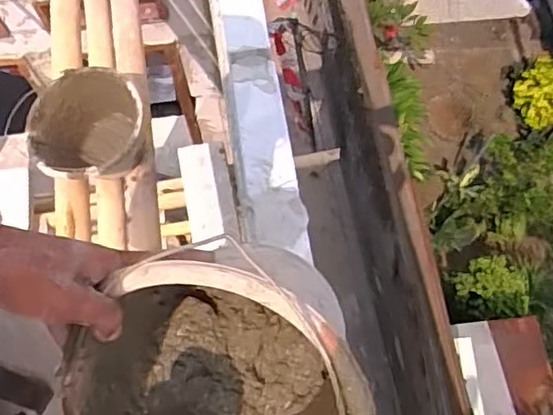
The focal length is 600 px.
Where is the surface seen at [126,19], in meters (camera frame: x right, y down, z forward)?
(-0.370, -0.462, 1.454)

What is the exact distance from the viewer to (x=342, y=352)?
0.397 m

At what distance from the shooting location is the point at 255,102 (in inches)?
37.18

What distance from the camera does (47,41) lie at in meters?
2.289

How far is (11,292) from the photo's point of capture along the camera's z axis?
0.381 metres

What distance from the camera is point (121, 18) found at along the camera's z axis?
145.8 centimetres

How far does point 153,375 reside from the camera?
0.534 meters

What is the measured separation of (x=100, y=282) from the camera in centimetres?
41.4

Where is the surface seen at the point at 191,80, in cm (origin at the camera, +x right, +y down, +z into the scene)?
(-38.7, -57.7, 269.4)

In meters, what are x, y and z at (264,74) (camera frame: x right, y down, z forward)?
(-0.019, -0.217, 0.968)

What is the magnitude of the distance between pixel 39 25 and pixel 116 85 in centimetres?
119.2

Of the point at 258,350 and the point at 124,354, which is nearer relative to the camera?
the point at 124,354

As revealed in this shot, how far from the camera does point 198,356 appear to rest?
543 mm

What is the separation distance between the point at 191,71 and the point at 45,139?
1453 millimetres

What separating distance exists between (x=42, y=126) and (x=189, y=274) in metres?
1.017

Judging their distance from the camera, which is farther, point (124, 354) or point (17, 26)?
point (17, 26)

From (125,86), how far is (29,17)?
3.901 ft

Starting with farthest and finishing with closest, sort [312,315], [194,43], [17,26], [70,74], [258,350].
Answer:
1. [194,43]
2. [17,26]
3. [70,74]
4. [258,350]
5. [312,315]

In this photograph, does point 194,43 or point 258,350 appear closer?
point 258,350

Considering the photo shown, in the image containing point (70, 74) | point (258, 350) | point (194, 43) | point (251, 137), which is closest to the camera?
point (258, 350)

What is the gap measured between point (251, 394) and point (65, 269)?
0.802 feet

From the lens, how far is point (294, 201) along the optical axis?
862 mm
